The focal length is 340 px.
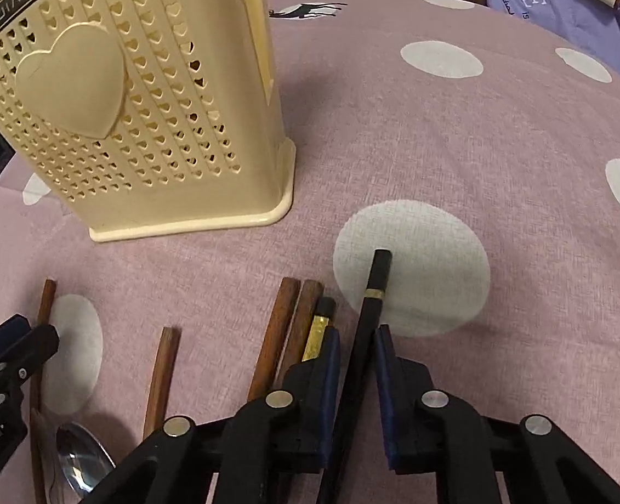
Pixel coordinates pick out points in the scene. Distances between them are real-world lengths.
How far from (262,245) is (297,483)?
0.343 feet

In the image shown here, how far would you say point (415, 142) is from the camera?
0.589 feet

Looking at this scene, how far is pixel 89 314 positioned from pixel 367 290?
14.8 centimetres

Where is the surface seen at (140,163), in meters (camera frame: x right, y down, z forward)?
(-0.074, -0.037, 0.128)

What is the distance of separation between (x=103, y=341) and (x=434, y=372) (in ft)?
0.511

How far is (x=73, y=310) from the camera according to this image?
157 mm

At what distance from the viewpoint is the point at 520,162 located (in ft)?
0.534

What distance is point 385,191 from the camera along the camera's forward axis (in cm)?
16.4

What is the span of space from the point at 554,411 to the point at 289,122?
0.213 metres

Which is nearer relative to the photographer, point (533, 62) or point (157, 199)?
point (157, 199)

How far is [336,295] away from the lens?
0.139 meters

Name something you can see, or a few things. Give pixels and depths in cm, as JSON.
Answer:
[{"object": "black chopstick", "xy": [372, 289], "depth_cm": 13.4}, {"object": "cream holder", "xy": [140, 111], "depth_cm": 10.4}]

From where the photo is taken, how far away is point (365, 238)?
0.152 metres

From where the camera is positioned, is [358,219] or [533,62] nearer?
[358,219]

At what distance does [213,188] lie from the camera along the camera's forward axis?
0.145 m

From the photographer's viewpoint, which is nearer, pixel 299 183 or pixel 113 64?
pixel 113 64

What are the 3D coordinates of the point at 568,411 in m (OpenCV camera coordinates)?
(0.101, 0.066, 0.094)

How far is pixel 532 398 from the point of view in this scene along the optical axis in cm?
10.2
